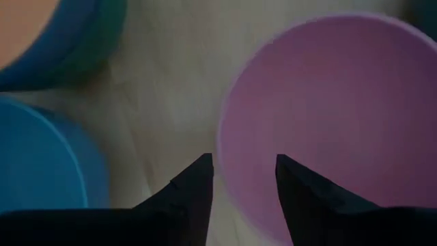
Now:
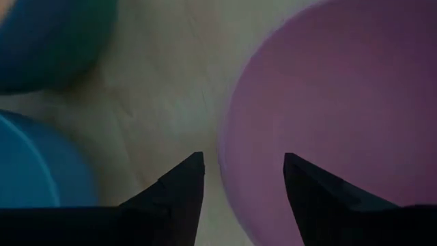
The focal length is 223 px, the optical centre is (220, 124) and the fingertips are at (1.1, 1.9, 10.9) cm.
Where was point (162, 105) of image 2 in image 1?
[165, 101]
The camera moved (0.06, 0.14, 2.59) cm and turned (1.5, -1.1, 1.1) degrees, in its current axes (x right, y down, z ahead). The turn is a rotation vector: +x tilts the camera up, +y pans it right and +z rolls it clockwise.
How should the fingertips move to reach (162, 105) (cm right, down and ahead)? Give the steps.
Same point in image 1: (165, 101)
Lens distortion: small
Corrected for the turn = (165, 101) rotated by (-1.5, 1.1, -1.1) degrees = (169, 108)
Parallax in x = 169 - 162 = 7 px, too small to triangulate
Depth ~ 18.7 cm
Right of the camera = (x - centre x) * depth / focal length = (162 - 220) * 18.7 / 223 = -4.9 cm
Down from the camera = (y - centre y) * depth / focal length = (105 - 124) * 18.7 / 223 = -1.6 cm
Offset = (right, down, depth) - fingertips = (-4.9, -1.6, 18.7) - (1.1, 1.9, 10.9) = (-6.0, -3.5, 7.8) cm
Between the fingers? no
